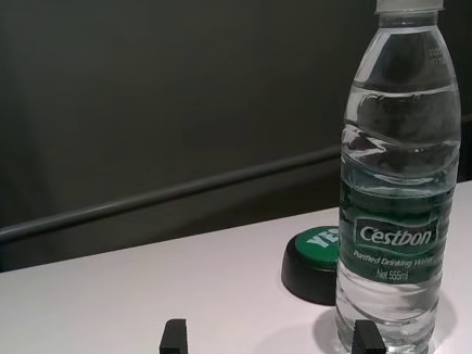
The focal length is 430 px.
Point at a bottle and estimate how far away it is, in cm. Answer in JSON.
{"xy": [399, 162], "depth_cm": 21.6}
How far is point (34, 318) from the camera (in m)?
0.344
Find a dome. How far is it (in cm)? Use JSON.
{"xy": [314, 264], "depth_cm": 33.2}
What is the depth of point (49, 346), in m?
0.312
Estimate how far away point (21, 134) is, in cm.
72.7
